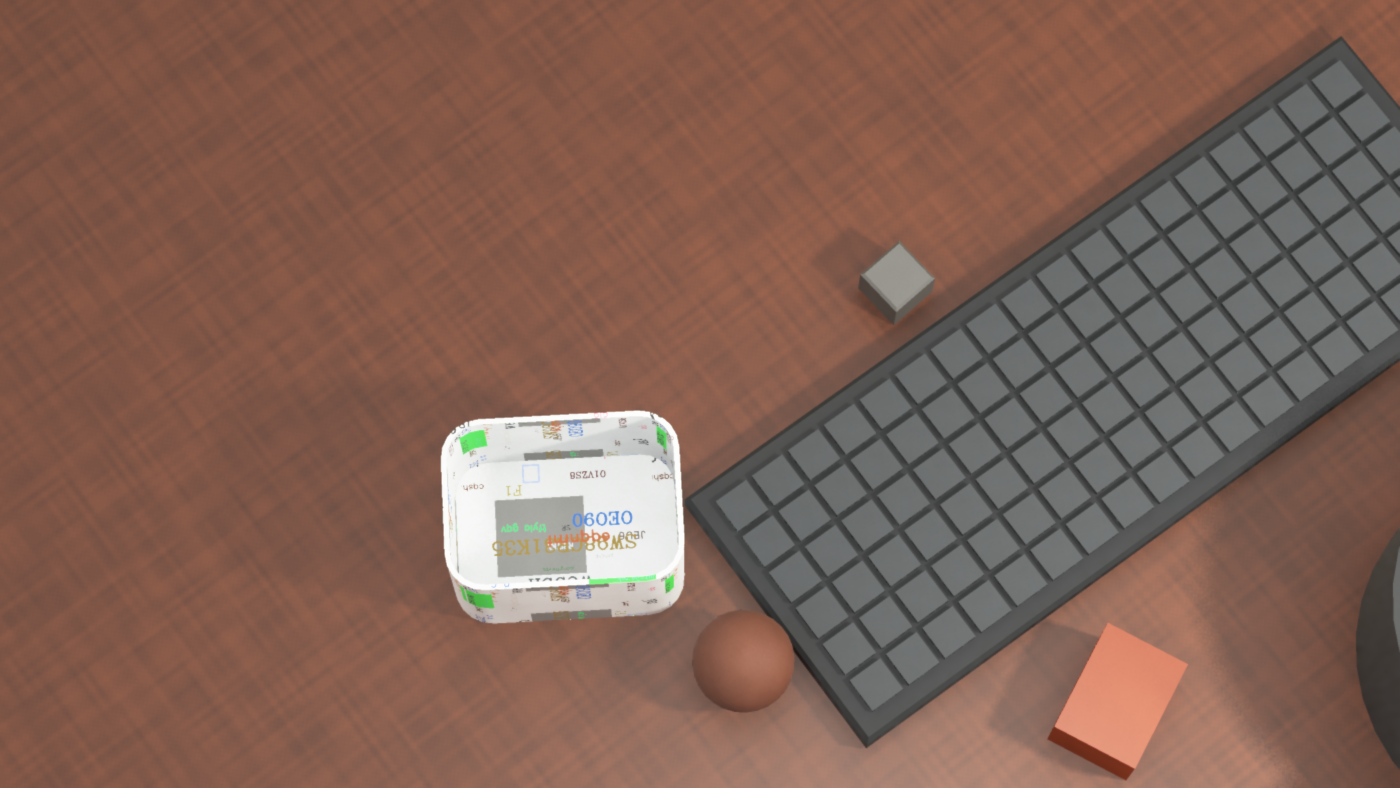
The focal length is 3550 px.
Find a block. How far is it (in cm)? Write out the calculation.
Location: (1117, 701)
Opposite edges: (1087, 759), (1147, 643)
Size in the image = sqrt((1147 - 1087)^2 + (759 - 643)^2) = 131 px
Actual size: about 5.4 cm
Depth = focal length * actual size / size in the image = 3550 * 5.4 / 131 = 146.3 cm
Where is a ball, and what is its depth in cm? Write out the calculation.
Location: (743, 661)
Opposite edges: (692, 661), (793, 661)
Size in the image = 793 - 692 = 101 px
Actual size: about 4.2 cm
Depth = focal length * actual size / size in the image = 3550 * 4.2 / 101 = 147.6 cm
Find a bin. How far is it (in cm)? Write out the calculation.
Location: (563, 516)
Opposite edges: (444, 523), (681, 510)
Size in the image = sqrt((681 - 444)^2 + (523 - 510)^2) = 237 px
Actual size: about 10.4 cm
Depth = focal length * actual size / size in the image = 3550 * 10.4 / 237 = 155.8 cm
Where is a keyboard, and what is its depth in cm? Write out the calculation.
Location: (1078, 399)
Opposite edges: (1014, 267), (1191, 511)
Size in the image = sqrt((1191 - 1014)^2 + (511 - 267)^2) = 301 px
Actual size: about 13.0 cm
Depth = focal length * actual size / size in the image = 3550 * 13.0 / 301 = 153.3 cm
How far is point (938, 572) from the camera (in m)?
1.494
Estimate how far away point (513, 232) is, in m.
1.551
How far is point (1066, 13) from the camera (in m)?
1.579
